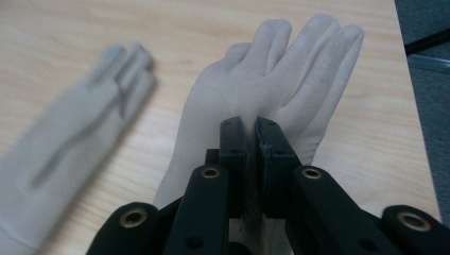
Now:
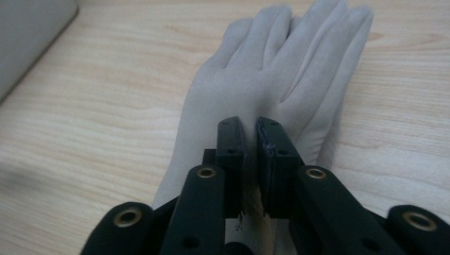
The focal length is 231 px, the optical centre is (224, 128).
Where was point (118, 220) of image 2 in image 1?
on the gripper
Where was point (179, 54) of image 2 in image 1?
[50, 60]
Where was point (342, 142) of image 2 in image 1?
[136, 132]
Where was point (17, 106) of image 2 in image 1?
out of view
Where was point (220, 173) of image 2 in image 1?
on the gripper
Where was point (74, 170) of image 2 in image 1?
out of view
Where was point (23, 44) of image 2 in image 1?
out of view
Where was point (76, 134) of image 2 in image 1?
out of view
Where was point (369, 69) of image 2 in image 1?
[174, 85]
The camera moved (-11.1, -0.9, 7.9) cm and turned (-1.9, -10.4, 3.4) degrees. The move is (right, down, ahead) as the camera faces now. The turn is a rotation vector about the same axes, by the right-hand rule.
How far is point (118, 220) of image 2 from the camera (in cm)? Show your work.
Same point in image 1: it moves with the camera, so can't triangulate
Estimated depth ≈ 5.6 cm
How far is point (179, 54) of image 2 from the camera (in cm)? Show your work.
Same point in image 1: (50, 60)
Lens distortion: small
Without the rotation = (50, 60) rotated by (1.9, 10.4, -3.4) degrees = (104, 68)
Shift in x = 104 - 179 = -75 px
Pixels from centre = 104 - 224 = -120 px
Depth = (focal length × move right - pixels from centre × move ahead) / shift = (231 × (-11.1) - (-120) × 7.9) / (-75) = (-2564.1 - (-948)) / (-75) = -1616.1 / (-75) = 21.5 cm
